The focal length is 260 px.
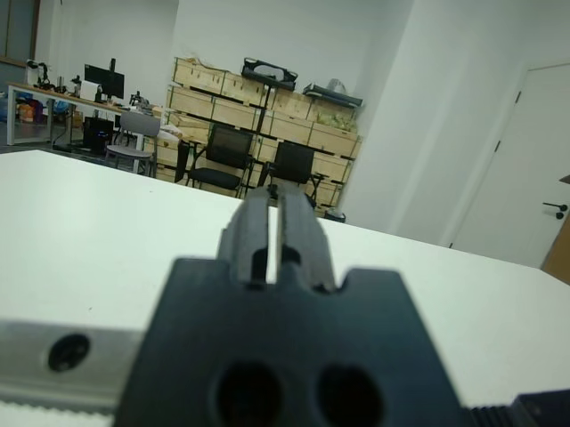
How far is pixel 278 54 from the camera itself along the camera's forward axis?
2732mm

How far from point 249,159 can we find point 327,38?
4.966ft

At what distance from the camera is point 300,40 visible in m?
2.700

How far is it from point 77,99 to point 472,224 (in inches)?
151.14

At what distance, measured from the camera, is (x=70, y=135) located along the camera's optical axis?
10.477 ft

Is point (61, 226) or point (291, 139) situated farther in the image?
point (291, 139)

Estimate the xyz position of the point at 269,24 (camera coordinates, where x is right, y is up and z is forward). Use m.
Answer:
(0.001, 1.933, 2.655)

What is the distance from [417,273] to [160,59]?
3.811 m

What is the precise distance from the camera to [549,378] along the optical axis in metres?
0.271

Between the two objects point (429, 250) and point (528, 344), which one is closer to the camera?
point (528, 344)

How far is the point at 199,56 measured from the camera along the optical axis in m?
2.720

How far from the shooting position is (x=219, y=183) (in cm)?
223.3

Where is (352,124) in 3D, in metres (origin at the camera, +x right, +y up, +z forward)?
(0.832, 0.904, 2.638)

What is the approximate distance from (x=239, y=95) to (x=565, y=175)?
8.489 feet

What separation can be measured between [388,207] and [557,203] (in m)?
1.147

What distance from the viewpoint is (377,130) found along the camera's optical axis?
236.5cm

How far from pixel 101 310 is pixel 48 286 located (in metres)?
0.054

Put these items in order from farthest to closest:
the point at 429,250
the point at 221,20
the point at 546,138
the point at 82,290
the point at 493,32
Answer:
the point at 221,20 > the point at 493,32 > the point at 546,138 > the point at 429,250 > the point at 82,290

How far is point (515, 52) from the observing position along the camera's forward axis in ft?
6.980

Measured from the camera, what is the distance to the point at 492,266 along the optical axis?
649 mm

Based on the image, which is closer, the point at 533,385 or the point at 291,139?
the point at 533,385

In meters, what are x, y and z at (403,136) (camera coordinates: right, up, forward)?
(1.207, 0.704, 2.358)

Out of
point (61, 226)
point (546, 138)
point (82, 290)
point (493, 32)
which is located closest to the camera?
point (82, 290)
